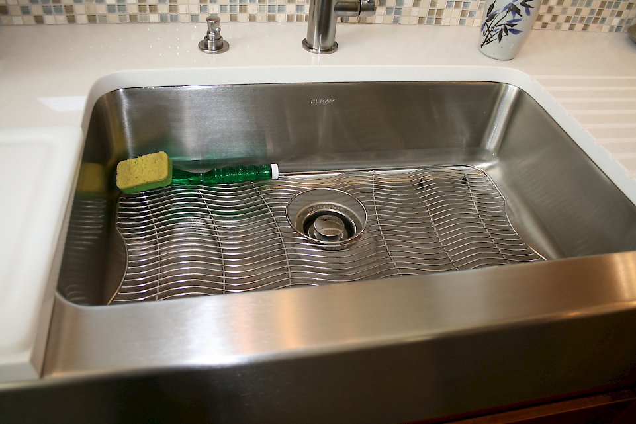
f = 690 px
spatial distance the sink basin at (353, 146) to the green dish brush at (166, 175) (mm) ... 327
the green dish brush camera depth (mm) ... 1047
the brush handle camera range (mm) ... 1124
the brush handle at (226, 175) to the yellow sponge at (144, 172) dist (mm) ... 140
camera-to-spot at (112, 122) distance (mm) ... 1049
